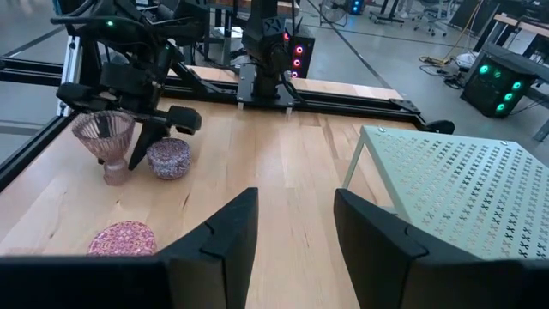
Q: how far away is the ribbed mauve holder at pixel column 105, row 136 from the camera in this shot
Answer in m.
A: About 0.376 meters.
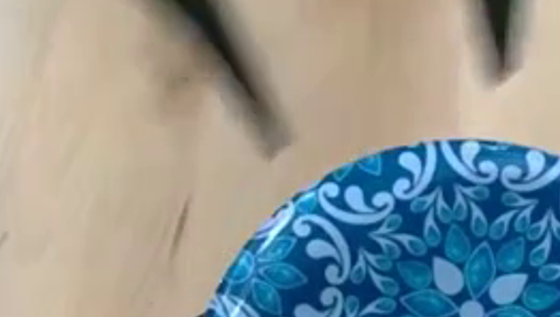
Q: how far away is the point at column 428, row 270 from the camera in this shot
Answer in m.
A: About 0.076 meters.
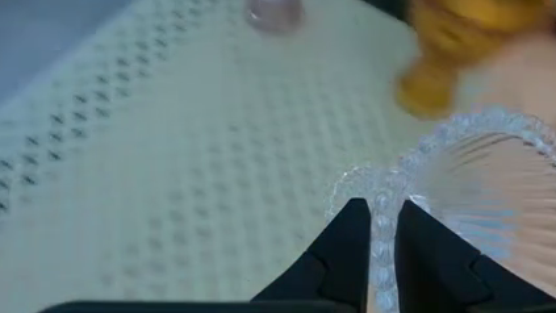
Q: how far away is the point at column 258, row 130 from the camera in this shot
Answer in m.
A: About 0.244 meters.
